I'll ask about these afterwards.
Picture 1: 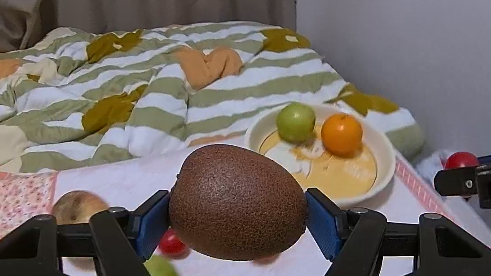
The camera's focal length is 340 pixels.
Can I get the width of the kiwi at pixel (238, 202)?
Approximately 59 mm.
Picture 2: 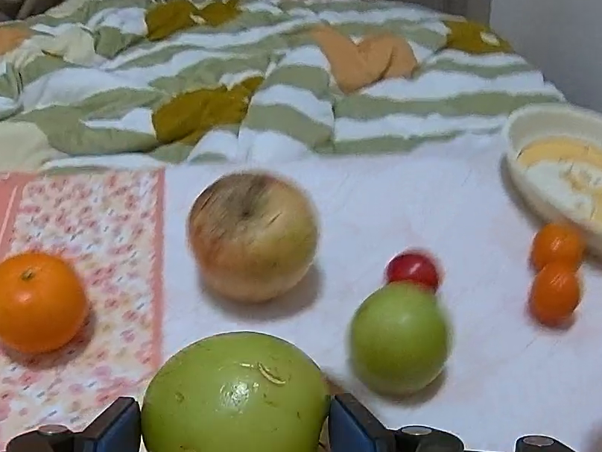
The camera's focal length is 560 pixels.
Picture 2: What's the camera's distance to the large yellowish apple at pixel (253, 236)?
Approximately 282 mm.
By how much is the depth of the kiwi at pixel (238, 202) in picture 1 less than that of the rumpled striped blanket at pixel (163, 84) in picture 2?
786 mm.
